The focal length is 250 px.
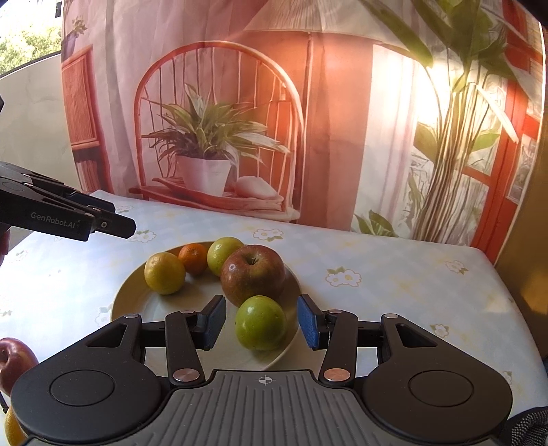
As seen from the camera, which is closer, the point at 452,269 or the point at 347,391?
the point at 347,391

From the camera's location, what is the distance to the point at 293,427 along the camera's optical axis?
1.62 inches

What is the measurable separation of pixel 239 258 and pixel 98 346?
182mm

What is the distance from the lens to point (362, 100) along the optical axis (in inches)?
14.57

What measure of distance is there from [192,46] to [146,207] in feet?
1.116

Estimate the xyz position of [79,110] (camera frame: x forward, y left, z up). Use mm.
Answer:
(530, 532, 375)

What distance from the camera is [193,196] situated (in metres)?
0.582

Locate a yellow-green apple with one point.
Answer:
(224, 254)

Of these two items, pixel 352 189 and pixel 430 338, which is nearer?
pixel 430 338

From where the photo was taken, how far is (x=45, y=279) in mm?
284

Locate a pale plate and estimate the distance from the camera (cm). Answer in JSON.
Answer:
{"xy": [143, 309], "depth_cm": 25.3}

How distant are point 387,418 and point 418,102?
18.60 inches

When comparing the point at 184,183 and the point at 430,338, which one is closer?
the point at 430,338

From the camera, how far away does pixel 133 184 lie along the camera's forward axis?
0.632 meters

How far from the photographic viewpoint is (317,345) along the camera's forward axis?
0.313 feet

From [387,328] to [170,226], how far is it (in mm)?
390

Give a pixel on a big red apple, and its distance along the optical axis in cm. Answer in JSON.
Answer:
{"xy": [253, 274], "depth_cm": 23.0}

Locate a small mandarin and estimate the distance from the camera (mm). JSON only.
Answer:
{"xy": [193, 257], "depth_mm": 290}

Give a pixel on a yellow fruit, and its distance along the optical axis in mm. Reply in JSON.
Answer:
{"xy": [164, 272], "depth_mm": 256}

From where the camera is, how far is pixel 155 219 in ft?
1.411

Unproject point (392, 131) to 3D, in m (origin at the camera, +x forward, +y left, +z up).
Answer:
(0.385, -0.231, 0.192)

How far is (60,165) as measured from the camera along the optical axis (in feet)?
2.467

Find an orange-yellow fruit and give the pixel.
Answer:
[10,429]
